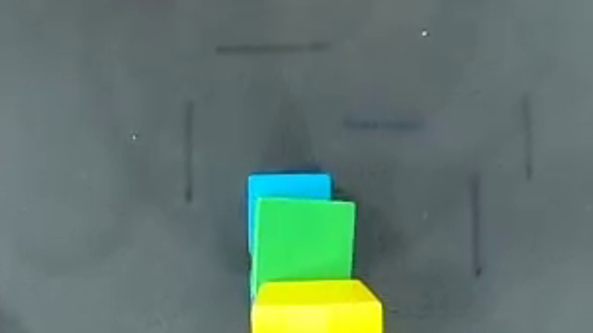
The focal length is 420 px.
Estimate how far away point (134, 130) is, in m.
0.168
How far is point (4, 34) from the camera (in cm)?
16.0
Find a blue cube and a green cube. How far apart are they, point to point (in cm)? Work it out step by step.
Blue cube: pixel (312, 187), depth: about 14.5 cm
Green cube: pixel (304, 236), depth: about 11.9 cm
Difference in the image plane: about 1.5 cm
Depth difference = 14.5 - 11.9 = 2.6 cm
Total distance = sqrt(difference in the image plane^2 + depth difference^2) = sqrt(1.5^2 + 2.6^2) = 3.0 cm
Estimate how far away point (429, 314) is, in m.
0.179
